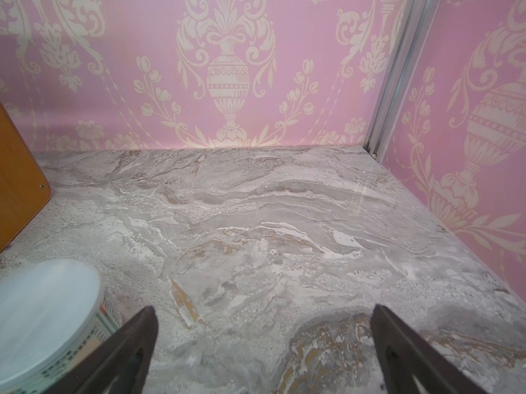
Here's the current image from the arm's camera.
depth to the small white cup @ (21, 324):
11.6 centimetres
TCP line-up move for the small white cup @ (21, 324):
12.8 centimetres left and 2.2 centimetres down
